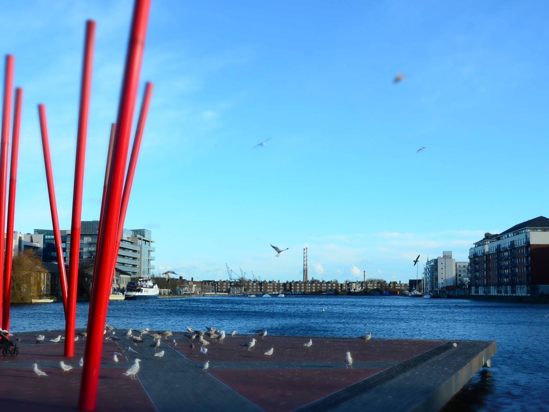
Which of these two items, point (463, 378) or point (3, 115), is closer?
point (463, 378)

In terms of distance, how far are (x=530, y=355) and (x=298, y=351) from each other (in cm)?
1234

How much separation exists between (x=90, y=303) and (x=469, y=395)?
9.56m

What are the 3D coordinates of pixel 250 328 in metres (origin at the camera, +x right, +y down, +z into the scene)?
(-1.70, 8.49, 42.10)

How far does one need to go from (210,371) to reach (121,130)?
6.67 m

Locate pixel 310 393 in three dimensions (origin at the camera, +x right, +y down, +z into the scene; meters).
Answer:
(0.61, 3.22, 10.48)

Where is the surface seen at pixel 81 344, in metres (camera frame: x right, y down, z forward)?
(-6.25, 4.47, 19.28)

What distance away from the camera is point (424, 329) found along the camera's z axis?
157ft

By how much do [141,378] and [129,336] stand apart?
8.31 m

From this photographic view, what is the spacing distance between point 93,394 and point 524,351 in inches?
922

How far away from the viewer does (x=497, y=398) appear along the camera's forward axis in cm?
1415

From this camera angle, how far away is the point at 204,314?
7655 cm

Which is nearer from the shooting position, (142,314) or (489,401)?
(489,401)

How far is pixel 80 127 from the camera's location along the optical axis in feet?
46.4

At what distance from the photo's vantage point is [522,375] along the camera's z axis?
61.3 feet

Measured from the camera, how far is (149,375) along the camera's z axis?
40.7 feet

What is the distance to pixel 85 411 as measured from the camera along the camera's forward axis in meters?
8.60

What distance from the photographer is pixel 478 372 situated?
1862 centimetres

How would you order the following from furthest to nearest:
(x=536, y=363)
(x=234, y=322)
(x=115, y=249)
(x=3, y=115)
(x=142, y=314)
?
(x=142, y=314) > (x=234, y=322) > (x=536, y=363) > (x=3, y=115) > (x=115, y=249)

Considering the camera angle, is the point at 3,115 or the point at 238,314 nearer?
the point at 3,115

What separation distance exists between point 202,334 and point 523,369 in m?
10.5

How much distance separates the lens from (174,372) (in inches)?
506

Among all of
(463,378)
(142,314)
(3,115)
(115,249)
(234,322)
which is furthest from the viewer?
(142,314)
